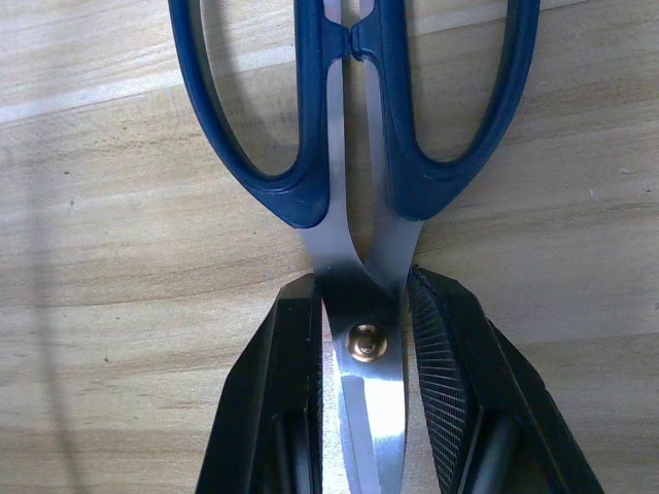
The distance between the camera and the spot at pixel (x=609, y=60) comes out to 9.3 centimetres.
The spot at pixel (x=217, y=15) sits 10.3 centimetres from the camera.
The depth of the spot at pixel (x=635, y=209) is 9.7 centimetres.
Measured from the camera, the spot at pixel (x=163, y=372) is 12.3 centimetres away.
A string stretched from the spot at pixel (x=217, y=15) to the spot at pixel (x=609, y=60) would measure 9.6 centimetres.
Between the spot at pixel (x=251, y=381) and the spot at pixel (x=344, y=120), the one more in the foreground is the spot at pixel (x=251, y=381).
